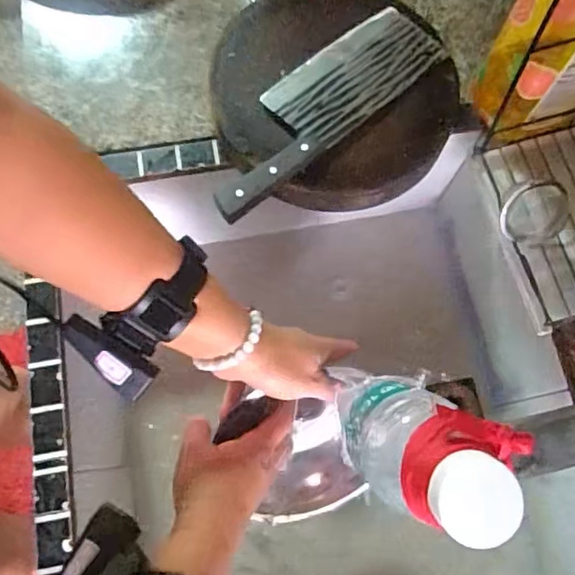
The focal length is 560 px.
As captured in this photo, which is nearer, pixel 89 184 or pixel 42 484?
pixel 89 184

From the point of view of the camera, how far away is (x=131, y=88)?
618mm

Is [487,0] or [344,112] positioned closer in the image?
[344,112]

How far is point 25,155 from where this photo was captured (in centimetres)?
31.0

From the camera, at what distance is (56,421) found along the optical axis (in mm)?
523

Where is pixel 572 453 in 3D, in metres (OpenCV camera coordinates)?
(0.130, 0.076, 0.255)

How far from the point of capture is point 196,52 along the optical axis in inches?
24.68

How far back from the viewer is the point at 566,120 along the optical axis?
56.2 centimetres

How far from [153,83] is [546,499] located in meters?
0.651

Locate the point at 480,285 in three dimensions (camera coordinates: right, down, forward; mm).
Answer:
(245, -3, 707)

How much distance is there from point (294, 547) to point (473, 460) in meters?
0.534

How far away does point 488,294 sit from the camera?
0.694m

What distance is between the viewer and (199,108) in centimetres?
61.3

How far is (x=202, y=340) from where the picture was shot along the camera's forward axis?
0.387 metres

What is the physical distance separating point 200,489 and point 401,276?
0.433 metres

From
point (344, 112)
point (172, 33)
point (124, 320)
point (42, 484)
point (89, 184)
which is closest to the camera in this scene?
point (89, 184)

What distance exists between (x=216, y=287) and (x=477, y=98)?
41.4 centimetres

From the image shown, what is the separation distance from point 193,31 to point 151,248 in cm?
39.0

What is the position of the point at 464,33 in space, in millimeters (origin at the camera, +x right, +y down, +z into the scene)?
(211, -303, 663)

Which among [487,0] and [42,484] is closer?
[42,484]

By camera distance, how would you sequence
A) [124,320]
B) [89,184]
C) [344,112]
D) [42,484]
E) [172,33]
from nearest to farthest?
[89,184], [124,320], [42,484], [344,112], [172,33]

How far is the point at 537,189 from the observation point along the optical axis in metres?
0.510

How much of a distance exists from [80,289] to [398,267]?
476 millimetres
